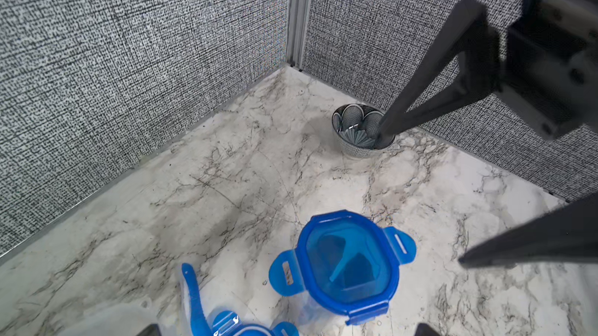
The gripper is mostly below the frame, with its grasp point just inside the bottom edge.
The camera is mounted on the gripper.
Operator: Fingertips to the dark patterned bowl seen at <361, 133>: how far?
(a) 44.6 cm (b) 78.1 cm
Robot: (a) 44.6 cm
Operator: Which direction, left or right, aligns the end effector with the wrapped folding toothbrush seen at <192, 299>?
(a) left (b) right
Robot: (a) left
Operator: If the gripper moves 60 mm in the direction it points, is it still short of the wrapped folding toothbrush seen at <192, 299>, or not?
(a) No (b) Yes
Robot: (b) Yes
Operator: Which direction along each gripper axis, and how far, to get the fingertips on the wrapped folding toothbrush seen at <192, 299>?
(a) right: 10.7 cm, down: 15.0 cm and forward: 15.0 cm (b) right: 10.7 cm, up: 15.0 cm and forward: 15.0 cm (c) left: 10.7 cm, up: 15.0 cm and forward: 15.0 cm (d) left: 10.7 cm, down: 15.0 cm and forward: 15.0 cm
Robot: (d) left: 10.7 cm, down: 15.0 cm and forward: 15.0 cm
